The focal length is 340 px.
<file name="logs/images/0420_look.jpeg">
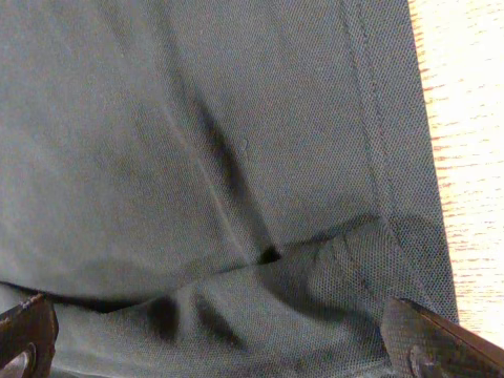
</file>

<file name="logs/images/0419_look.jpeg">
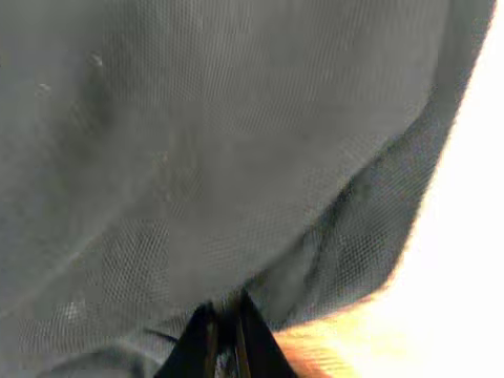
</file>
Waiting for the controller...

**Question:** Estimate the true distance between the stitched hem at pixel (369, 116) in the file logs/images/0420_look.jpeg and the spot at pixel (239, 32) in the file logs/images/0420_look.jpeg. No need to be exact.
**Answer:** approx. 0.06 m

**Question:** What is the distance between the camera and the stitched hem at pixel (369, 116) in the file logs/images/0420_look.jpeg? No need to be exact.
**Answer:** approx. 0.12 m

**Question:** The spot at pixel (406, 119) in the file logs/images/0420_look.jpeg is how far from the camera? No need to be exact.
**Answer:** approx. 0.12 m

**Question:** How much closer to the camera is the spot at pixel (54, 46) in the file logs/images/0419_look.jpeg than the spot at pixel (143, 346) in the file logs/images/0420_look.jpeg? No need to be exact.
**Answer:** 0.08 m

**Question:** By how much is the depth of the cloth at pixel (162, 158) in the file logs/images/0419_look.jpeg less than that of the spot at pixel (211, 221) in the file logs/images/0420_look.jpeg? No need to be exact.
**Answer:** 0.06 m

